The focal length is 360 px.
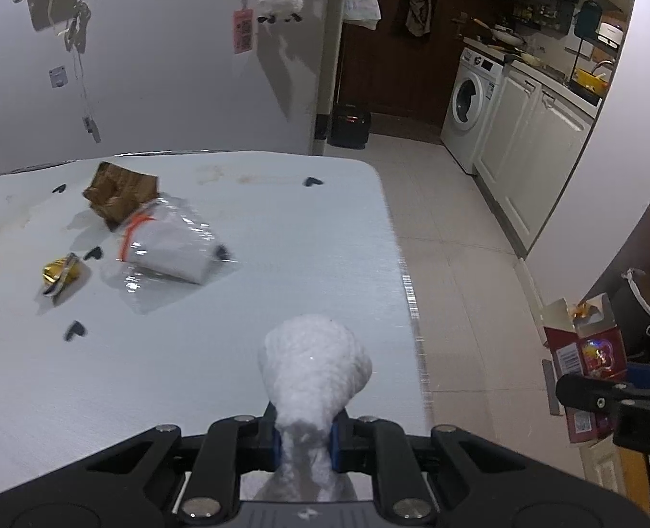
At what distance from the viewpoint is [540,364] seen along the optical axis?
1.23 meters

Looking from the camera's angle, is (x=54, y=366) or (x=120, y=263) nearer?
(x=54, y=366)

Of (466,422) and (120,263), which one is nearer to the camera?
(120,263)

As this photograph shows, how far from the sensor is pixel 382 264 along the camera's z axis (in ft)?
1.32

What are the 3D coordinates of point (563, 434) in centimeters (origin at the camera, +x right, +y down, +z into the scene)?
(91.7, 59.0, 101.1)

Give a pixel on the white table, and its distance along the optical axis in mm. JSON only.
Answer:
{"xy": [260, 239], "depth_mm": 409}

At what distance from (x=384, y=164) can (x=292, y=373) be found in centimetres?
224.1

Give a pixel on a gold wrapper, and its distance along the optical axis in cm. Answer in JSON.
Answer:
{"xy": [61, 275], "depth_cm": 31.3}

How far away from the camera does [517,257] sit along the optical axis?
1.70m

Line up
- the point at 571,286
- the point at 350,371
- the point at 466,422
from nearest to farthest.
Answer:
the point at 350,371, the point at 466,422, the point at 571,286

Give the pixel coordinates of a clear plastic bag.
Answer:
(168,254)

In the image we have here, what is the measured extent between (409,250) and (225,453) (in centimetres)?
159.9

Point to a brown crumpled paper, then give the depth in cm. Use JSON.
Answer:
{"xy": [121, 191], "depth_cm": 42.6}

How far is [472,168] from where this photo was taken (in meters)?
2.23

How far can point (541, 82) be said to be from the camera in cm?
137.8

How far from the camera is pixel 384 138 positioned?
2.54m

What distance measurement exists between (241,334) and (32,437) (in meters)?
0.22

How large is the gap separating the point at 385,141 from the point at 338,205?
7.332ft

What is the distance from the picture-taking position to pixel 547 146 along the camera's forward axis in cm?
140.7

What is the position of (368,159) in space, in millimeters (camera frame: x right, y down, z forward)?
(283, -681, 2237)

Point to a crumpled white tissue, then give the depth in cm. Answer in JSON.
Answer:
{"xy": [315, 354], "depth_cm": 12.7}

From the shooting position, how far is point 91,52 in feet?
2.03
